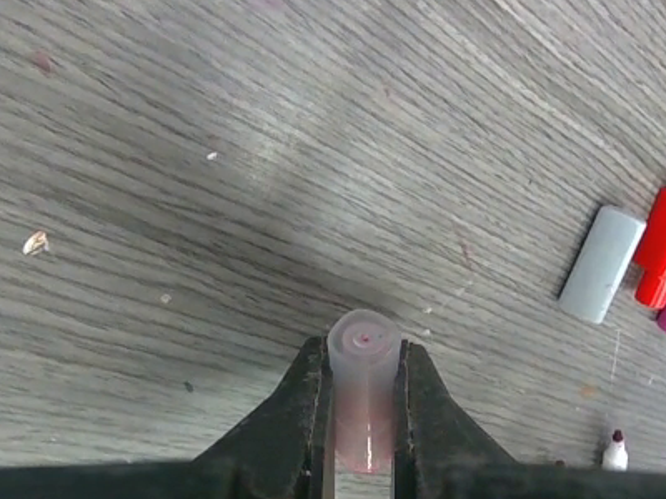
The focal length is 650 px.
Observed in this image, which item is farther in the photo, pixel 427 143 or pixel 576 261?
pixel 576 261

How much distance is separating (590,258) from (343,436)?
8.8cm

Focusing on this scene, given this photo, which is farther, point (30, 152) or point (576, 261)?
point (576, 261)

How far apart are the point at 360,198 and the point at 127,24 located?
5.6 cm

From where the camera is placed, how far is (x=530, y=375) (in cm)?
18.9

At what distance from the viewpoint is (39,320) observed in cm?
12.3

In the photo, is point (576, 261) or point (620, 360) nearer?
point (576, 261)

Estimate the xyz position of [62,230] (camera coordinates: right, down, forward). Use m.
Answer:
(-0.048, -0.003, 0.118)

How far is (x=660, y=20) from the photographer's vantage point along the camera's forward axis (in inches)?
6.02

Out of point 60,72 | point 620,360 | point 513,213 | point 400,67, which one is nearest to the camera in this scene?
point 60,72

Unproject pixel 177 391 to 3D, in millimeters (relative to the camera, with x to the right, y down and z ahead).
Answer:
(-34, 31, 142)

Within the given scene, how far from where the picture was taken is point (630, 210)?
17.7 centimetres

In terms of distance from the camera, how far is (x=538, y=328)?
0.182m

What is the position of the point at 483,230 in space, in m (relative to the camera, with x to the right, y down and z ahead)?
(0.037, -0.005, 0.158)

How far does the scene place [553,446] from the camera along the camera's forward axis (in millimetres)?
211

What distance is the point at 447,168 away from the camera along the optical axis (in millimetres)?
146

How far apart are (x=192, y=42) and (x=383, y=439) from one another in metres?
0.081

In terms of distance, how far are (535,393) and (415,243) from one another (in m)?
0.075

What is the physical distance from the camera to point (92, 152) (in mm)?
115

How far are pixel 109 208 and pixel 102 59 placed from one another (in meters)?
0.026

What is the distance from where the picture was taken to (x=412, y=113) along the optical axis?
0.137m

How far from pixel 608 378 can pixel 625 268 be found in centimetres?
5.4

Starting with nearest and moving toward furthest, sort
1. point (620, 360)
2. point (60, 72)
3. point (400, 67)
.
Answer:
1. point (60, 72)
2. point (400, 67)
3. point (620, 360)
